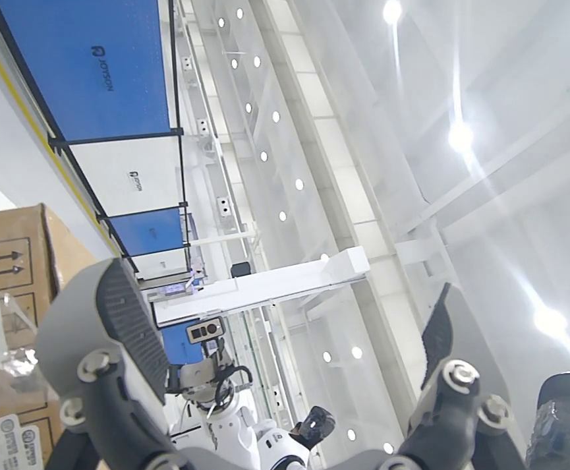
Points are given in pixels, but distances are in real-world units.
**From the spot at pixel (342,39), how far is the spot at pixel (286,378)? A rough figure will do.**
7.6 metres.

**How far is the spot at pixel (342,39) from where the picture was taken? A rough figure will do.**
6.8 metres.

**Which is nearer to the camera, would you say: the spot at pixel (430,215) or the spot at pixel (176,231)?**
The spot at pixel (176,231).

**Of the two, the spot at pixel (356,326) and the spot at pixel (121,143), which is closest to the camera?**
The spot at pixel (121,143).

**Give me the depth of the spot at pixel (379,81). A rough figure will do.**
6.4 metres.

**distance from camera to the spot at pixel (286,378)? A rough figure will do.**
7.3 metres.

